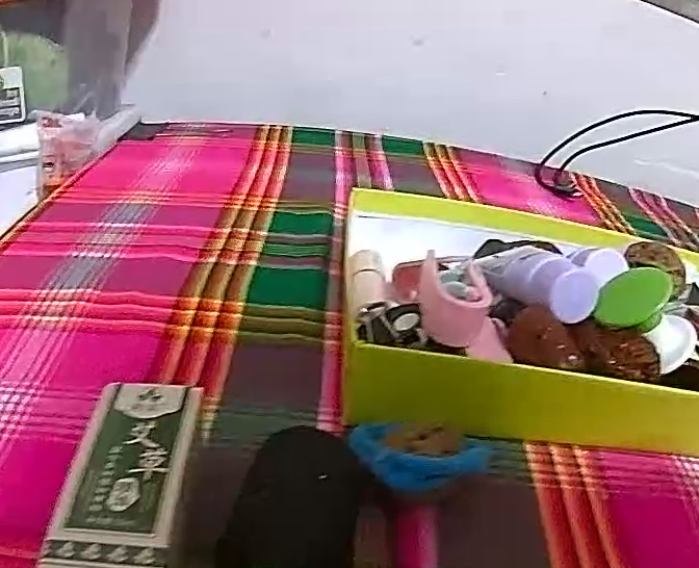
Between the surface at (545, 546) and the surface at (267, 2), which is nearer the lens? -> surface at (545, 546)
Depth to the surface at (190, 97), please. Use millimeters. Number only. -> 663
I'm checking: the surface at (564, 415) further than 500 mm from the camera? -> no
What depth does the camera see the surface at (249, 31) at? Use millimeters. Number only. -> 636
